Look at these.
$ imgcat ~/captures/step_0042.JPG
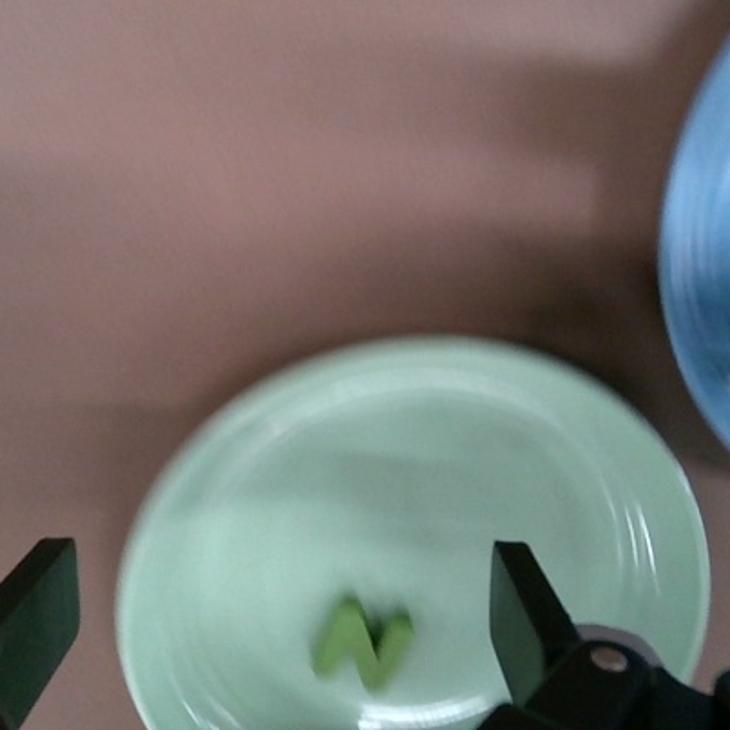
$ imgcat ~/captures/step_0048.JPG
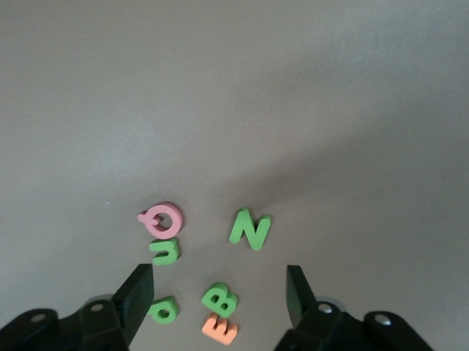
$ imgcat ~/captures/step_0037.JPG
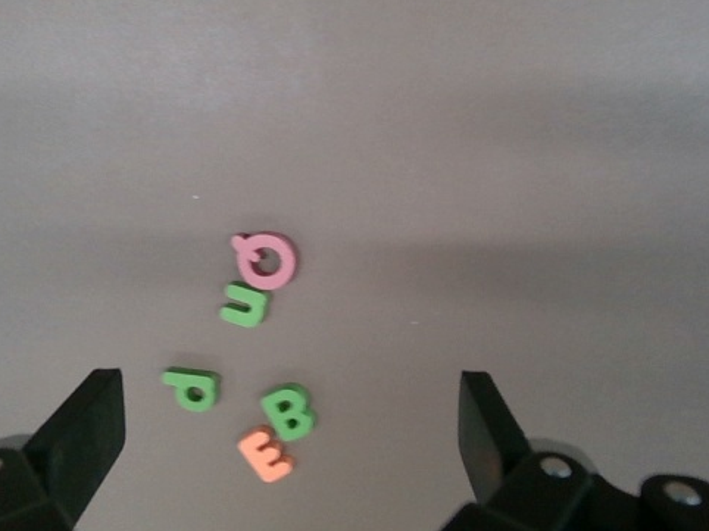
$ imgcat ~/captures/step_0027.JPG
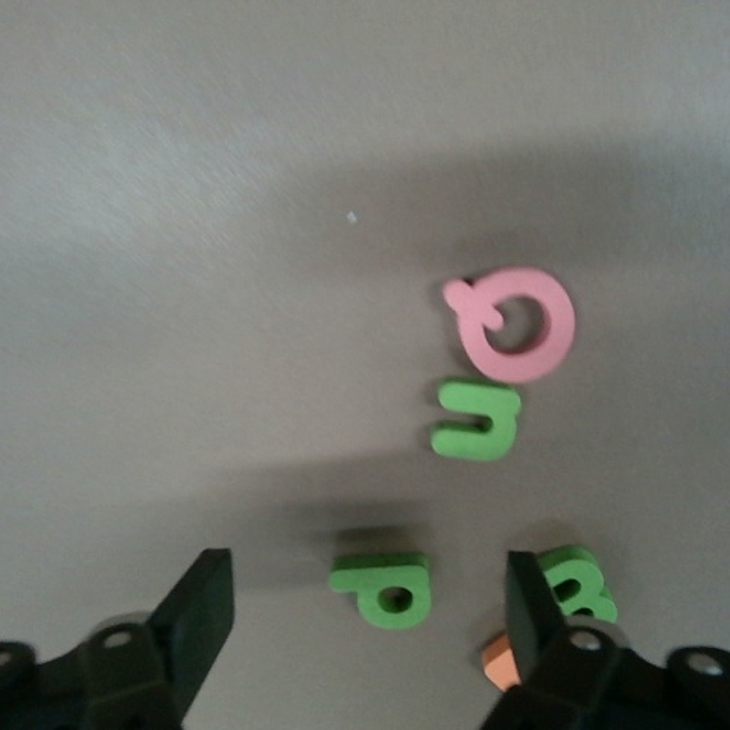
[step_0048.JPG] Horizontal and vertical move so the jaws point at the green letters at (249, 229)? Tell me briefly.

The offset is 2.1 centimeters right and 1.0 centimeters up.

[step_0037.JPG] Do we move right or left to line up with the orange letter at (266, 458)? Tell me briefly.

The answer is left.

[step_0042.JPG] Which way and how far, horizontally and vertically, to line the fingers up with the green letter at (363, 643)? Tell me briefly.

About 2.3 centimeters right and 6.2 centimeters down.

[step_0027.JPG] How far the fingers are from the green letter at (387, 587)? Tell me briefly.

roughly 3.3 centimeters

